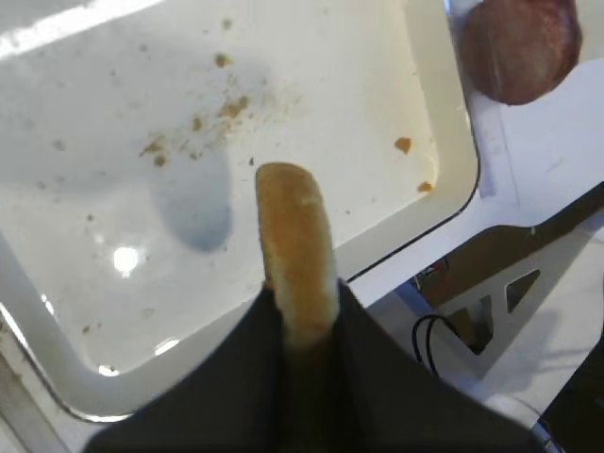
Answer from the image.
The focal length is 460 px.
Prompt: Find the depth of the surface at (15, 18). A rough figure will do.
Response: 19 cm

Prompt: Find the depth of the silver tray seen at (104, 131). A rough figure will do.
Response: 21 cm

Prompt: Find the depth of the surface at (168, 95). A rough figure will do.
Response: 22 cm

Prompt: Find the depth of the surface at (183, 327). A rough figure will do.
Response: 24 cm

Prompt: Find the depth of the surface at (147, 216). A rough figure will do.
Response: 23 cm

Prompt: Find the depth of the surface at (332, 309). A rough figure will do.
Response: 10 cm

